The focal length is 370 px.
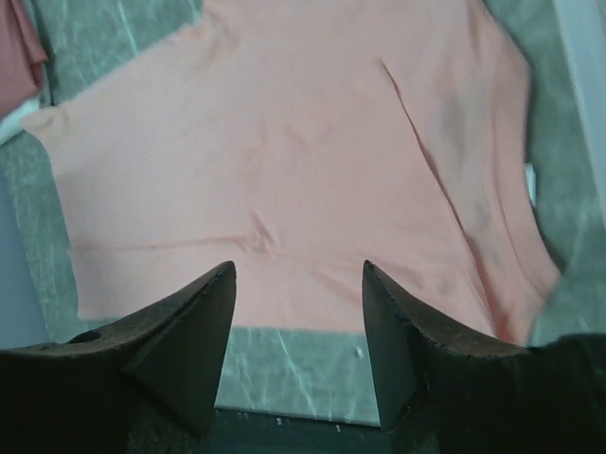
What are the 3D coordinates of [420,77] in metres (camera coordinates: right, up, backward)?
(0.084, 0.112, -0.281)

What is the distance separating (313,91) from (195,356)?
0.914ft

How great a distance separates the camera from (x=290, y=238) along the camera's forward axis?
0.37 m

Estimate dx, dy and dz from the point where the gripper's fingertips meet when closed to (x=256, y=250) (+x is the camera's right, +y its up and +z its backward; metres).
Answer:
(-0.053, -0.008, -0.249)

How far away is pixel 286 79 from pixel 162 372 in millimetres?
311

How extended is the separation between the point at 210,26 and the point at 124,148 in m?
0.21

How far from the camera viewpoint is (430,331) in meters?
0.08

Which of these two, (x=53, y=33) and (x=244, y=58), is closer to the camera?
(x=244, y=58)

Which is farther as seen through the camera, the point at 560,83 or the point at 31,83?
the point at 31,83

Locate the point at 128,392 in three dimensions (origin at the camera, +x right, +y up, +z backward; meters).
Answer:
(-0.032, -0.029, -0.064)

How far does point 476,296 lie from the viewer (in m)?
0.29

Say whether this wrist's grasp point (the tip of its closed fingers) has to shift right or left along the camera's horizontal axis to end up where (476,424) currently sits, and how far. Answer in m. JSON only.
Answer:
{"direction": "right", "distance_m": 0.029}

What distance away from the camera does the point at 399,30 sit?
28.3cm

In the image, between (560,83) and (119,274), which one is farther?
(119,274)

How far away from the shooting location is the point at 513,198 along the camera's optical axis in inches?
10.33

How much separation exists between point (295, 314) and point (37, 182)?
1.783 ft

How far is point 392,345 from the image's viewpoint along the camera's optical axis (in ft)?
0.30

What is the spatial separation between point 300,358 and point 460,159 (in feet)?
0.84

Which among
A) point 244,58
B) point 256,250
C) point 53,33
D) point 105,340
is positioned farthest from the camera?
point 53,33

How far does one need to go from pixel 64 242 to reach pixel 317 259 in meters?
0.49

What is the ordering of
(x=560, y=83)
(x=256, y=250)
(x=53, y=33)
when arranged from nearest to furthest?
(x=560, y=83) < (x=256, y=250) < (x=53, y=33)

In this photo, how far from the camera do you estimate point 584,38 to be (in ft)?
0.74

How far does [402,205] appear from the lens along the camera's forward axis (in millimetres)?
306

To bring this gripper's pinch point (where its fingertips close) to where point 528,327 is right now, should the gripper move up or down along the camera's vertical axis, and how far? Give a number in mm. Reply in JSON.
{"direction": "down", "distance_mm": 57}

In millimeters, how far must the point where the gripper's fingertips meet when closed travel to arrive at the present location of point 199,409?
62

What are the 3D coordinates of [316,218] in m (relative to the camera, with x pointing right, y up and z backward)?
(0.006, 0.007, -0.351)

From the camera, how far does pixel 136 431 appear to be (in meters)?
0.07
